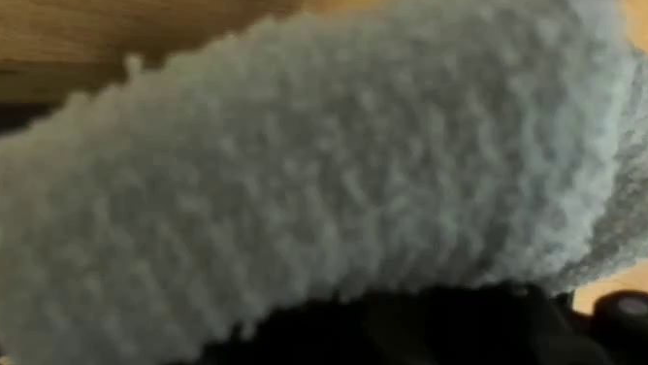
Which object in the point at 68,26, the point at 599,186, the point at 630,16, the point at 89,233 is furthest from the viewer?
the point at 630,16

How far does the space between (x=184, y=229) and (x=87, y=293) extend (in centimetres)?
1.5

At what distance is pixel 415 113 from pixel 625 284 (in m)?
0.342

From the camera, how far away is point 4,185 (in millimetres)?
88

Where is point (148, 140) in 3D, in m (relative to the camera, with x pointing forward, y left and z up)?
(0.090, 0.023, 0.005)

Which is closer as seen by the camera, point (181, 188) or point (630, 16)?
point (181, 188)

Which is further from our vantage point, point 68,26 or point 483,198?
point 68,26

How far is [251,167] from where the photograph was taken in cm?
9.1

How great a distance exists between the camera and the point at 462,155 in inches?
3.95

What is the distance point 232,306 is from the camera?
9.6cm

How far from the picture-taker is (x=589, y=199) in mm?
112

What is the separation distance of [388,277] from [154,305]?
3.5 centimetres

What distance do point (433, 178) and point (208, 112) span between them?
0.032 metres

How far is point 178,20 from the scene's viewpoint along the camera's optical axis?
0.801ft

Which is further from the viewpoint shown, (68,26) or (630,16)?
(630,16)

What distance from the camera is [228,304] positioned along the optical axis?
0.096 meters

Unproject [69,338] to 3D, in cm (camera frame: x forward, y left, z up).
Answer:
(9.1, 3.3, -2.0)

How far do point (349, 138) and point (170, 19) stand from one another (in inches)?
6.55

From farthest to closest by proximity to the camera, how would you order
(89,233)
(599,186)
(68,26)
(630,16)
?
(630,16), (68,26), (599,186), (89,233)

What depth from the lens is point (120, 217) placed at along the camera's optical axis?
8.9 cm

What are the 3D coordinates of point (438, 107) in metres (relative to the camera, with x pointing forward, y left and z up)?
(0.098, -0.015, 0.010)

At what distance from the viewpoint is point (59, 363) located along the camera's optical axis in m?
0.092
